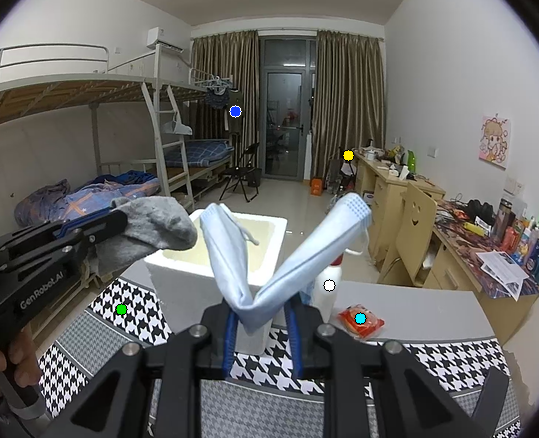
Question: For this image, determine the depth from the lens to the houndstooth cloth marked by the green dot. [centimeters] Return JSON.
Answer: {"result_cm": 35.5}

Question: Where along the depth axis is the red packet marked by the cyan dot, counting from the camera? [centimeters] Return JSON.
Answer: {"result_cm": 35.1}

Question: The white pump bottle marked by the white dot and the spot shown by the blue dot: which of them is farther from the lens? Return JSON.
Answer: {"result": "spot shown by the blue dot"}

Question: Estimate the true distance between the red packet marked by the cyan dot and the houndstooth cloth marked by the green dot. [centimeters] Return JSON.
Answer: {"result_cm": 46.0}

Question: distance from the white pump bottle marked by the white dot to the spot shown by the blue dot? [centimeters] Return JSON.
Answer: {"result_cm": 343.6}

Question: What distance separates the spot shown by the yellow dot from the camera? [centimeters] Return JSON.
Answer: {"result_cm": 338.9}

